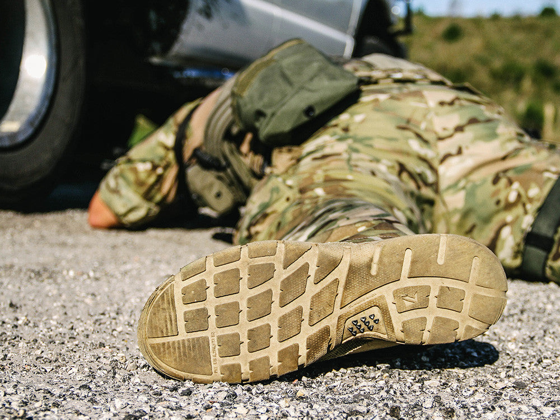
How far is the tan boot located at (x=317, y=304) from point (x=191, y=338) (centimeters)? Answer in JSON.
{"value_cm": 10.5}

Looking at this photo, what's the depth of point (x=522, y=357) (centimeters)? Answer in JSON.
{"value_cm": 77.7}

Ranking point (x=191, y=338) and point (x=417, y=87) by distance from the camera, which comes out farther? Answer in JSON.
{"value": "point (x=417, y=87)"}

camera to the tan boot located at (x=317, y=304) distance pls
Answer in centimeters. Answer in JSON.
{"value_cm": 69.6}

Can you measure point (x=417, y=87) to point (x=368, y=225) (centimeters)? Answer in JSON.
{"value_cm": 29.5}

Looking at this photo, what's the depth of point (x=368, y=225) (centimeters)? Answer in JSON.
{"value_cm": 76.0}

